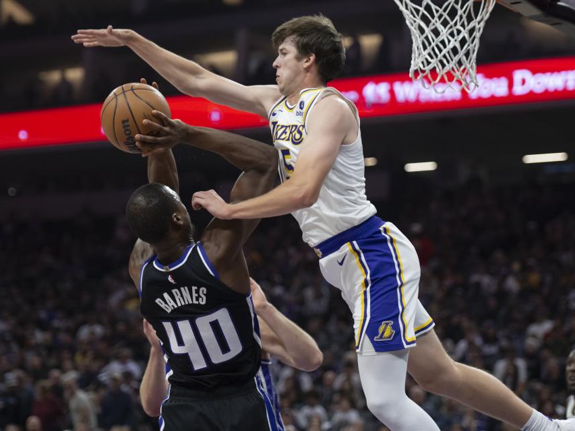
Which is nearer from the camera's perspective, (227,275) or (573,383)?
(227,275)

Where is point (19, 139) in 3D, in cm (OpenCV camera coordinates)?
(-499, -141, 1551)

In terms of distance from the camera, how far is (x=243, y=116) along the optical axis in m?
13.7

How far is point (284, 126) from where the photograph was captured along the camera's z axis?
3.86m

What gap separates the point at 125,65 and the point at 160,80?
248 inches

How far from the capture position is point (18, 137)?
51.0 feet

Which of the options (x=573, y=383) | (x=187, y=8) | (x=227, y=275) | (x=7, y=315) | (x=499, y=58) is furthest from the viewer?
(x=187, y=8)

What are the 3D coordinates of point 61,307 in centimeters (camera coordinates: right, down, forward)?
(-423, 172, 1558)

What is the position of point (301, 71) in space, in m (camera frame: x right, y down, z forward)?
(0.07, -0.66, 3.83)

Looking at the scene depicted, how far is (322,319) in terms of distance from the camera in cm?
1265

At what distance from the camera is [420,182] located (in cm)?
1746

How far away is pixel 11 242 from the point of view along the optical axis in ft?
63.4

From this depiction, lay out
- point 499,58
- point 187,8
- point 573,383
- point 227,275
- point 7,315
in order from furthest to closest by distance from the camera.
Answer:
point 187,8, point 7,315, point 499,58, point 573,383, point 227,275

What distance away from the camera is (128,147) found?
3584 mm

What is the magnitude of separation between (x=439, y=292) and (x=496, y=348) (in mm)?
1844

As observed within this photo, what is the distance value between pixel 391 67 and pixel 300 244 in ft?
12.9

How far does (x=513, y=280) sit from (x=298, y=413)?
165 inches

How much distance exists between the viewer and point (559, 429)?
4086mm

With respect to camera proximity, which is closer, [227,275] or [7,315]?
[227,275]

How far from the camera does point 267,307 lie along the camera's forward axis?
4.16 m

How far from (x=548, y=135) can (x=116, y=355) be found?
10.5 m

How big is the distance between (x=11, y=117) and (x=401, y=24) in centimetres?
909

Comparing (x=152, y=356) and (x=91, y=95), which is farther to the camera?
(x=91, y=95)
